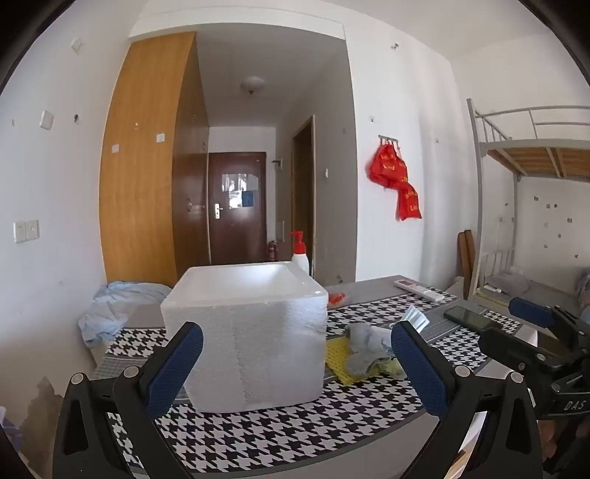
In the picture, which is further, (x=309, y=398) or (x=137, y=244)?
(x=137, y=244)

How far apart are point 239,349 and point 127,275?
1526 millimetres

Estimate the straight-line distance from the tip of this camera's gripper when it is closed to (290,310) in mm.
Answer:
99

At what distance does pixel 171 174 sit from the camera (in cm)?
123.9

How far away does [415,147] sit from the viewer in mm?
1616

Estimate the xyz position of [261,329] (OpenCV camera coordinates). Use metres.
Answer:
(-0.035, 0.075, 0.222)

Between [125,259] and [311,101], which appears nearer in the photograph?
[125,259]

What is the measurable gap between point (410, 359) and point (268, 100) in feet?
11.04

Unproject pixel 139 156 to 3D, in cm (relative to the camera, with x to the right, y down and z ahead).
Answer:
(-104.6, -66.3, 113.4)

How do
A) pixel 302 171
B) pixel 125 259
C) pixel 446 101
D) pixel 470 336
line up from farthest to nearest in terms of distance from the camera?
pixel 302 171, pixel 446 101, pixel 125 259, pixel 470 336

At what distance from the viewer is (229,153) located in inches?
140.73

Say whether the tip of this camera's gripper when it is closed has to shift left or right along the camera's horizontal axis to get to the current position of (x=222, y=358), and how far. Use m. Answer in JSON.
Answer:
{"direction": "left", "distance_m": 0.080}

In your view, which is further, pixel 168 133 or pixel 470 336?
pixel 168 133

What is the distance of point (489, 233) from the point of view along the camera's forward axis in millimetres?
1730

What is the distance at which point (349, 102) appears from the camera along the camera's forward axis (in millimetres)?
1450

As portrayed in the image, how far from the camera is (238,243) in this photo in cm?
391.9

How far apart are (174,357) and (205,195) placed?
12.303ft

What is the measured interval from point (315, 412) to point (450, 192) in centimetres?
236.7

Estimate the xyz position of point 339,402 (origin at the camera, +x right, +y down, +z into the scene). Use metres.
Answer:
(0.059, 0.200, 0.262)

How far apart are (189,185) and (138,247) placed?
34.54 inches

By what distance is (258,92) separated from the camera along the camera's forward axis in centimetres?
233.7

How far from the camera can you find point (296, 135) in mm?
2647

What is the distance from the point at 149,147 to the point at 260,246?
2980mm

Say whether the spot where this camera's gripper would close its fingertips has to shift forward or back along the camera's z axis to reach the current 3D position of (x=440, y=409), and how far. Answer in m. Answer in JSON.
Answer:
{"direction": "back", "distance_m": 0.075}

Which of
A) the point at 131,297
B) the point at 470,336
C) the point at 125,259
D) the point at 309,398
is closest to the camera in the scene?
the point at 309,398

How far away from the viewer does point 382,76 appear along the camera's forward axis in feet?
4.59

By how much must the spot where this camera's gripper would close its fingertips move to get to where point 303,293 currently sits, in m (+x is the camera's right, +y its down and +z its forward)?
(0.007, 0.005, 0.110)
